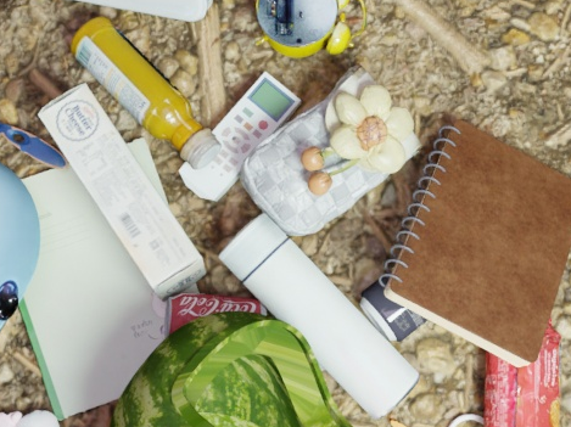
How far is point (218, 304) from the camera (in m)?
1.094
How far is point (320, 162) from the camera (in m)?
1.055
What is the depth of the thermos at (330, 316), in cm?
111.2
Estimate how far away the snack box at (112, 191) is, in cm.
110.5
